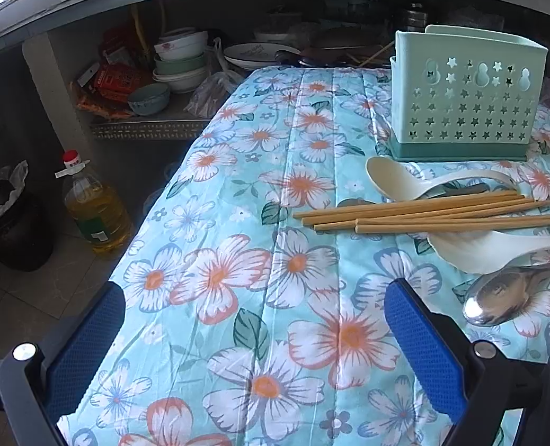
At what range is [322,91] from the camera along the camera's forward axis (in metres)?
0.44

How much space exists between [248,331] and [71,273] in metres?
0.87

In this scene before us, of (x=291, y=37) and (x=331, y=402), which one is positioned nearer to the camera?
(x=331, y=402)

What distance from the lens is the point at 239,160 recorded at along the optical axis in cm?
32.7

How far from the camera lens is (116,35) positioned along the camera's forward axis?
0.76 metres

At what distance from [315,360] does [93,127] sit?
819mm

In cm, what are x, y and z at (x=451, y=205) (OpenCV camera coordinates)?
(15.9, -1.3, 26.2)

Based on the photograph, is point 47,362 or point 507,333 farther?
point 507,333

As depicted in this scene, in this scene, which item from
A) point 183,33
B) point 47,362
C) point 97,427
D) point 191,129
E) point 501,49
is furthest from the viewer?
point 183,33

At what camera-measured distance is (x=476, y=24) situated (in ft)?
1.69

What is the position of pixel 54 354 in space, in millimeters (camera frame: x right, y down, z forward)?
(-56, 36, 65)

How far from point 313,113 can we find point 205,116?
1.185ft

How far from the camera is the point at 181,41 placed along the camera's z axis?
2.244 feet

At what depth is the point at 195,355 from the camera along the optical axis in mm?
187

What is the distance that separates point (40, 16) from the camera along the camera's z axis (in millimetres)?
439

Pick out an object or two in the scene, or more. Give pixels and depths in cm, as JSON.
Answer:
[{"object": "metal spoon", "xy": [514, 292], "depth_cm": 19.5}]

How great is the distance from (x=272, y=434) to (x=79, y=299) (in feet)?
2.72

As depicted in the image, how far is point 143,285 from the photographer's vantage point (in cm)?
23.3
